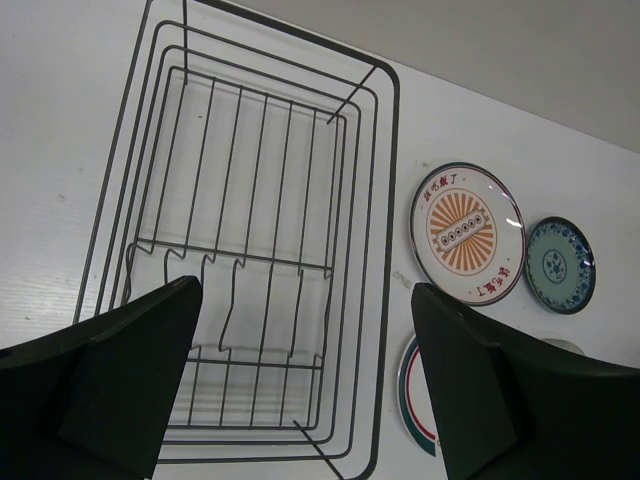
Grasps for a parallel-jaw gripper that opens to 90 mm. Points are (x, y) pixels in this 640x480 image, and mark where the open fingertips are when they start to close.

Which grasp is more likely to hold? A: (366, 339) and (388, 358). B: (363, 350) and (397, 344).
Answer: B

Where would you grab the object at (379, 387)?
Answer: [[363, 351], [390, 347]]

